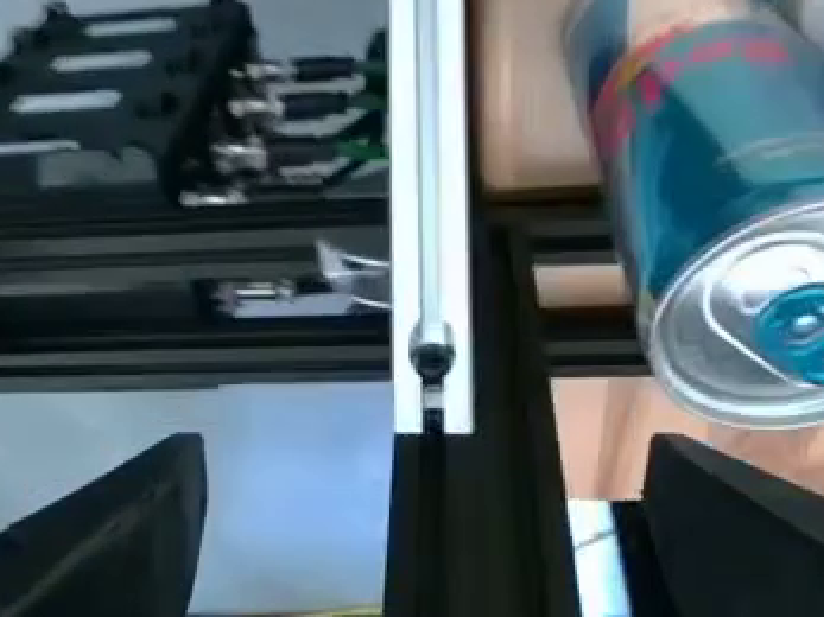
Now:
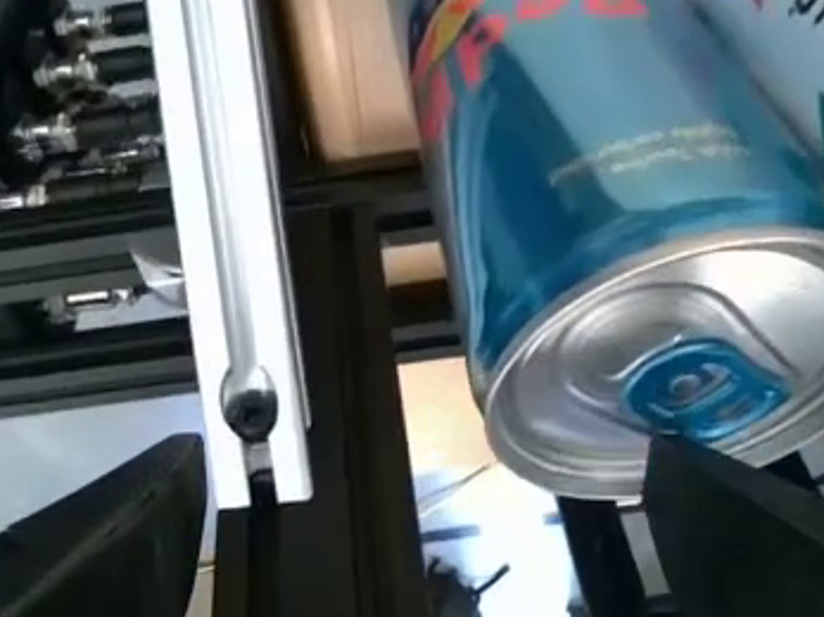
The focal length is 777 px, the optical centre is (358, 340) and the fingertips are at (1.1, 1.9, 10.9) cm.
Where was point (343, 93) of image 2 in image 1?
[509, 138]
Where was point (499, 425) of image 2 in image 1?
[659, 345]
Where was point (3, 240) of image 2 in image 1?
[213, 225]
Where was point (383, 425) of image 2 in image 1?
[537, 409]
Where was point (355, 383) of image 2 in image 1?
[511, 359]
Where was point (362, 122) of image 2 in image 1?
[520, 163]
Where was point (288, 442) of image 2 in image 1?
[460, 385]
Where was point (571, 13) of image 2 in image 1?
[728, 58]
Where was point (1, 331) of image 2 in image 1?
[181, 309]
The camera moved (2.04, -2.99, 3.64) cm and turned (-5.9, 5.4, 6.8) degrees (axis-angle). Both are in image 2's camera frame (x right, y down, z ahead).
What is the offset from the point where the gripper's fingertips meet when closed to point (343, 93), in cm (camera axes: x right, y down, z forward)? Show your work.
Same point in image 1: (509, 138)
Lens distortion: small
Without the rotation = (509, 138) rotated by (5.9, -5.4, -6.8) degrees = (408, 40)
Parallax in x = 408 - 343 = 65 px
Pixels from centre = 408 - 358 = 50 px
Depth = (focal length * move right - pixels from centre * move ahead) / parallax = (777 * 2.04 - 50 * 3.64) / 65 = (1585.08 - 182) / 65 = 1403.08 / 65 = 21.6 cm
Right of the camera = (x - centre x) * depth / focal length = (343 - 358) * 21.6 / 777 = -0.4 cm
Down from the camera = (y - centre y) * depth / focal length = (93 - 340) * 21.6 / 777 = -6.9 cm
Offset = (right, down, depth) - fingertips = (-0.4, -6.9, 21.6) - (1.1, 1.9, 10.9) = (-1.5, -8.8, 10.7) cm
Would the fingertips close on that exact spot? no
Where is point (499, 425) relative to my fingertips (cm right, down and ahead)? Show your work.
Same point in image 1: (659, 345)
Lens distortion: small
Without the rotation = (659, 345) rotated by (5.9, -5.4, -6.8) degrees = (573, 235)
Parallax in y = 235 - 425 = -190 px
Pixels from centre = 235 - 340 = -105 px
Depth = (focal length * move down - pixels from centre * move ahead) / parallax = (777 * (-2.99) - (-105) * 3.64) / (-190) = (-2323.23 - (-382.2)) / (-190) = -1941.03 / (-190) = 10.2 cm
Right of the camera = (x - centre x) * depth / focal length = (499 - 358) * 10.2 / 777 = 1.9 cm
Down from the camera = (y - centre y) * depth / focal length = (425 - 340) * 10.2 / 777 = 1.1 cm
Offset = (right, down, depth) - fingertips = (1.9, 1.1, 10.2) - (1.1, 1.9, 10.9) = (0.8, -0.8, -0.7) cm
Would the fingertips close on that exact spot? yes
